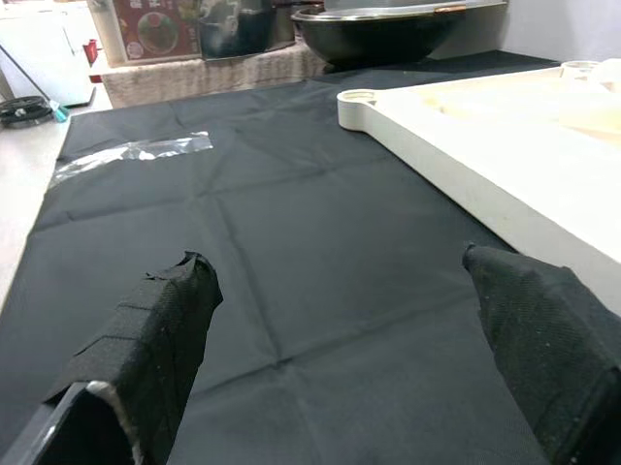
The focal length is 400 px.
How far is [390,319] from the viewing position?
22.2cm

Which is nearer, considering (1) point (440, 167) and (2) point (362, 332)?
(2) point (362, 332)

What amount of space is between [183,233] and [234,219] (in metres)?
0.040

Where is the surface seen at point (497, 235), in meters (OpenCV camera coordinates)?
(0.125, -0.001, 0.281)

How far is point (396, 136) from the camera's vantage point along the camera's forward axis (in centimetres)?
38.1

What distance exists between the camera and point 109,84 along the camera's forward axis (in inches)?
32.93

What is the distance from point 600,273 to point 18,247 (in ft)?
1.294

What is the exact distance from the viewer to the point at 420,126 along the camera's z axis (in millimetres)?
395

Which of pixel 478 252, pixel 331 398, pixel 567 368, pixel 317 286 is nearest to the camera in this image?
pixel 567 368

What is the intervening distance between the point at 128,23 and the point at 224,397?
0.903 m

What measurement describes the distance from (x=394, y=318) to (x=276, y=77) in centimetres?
83.9

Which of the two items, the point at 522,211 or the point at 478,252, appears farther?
the point at 522,211

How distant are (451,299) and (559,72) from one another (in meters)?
0.453

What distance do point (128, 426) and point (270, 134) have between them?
437 mm

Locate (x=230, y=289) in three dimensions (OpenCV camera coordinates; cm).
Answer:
(-5.5, 3.2, 24.8)

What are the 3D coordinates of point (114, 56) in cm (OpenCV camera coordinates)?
(-44.4, -39.4, 85.5)

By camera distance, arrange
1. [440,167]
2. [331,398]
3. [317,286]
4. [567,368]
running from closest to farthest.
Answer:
1. [567,368]
2. [331,398]
3. [317,286]
4. [440,167]

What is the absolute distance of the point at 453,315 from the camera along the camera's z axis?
0.223 meters

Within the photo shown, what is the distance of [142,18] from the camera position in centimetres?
83.1

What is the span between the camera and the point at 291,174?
1.240 ft

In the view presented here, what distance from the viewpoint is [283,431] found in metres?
0.171

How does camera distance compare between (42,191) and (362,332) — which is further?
(42,191)

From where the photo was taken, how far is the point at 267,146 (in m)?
0.439
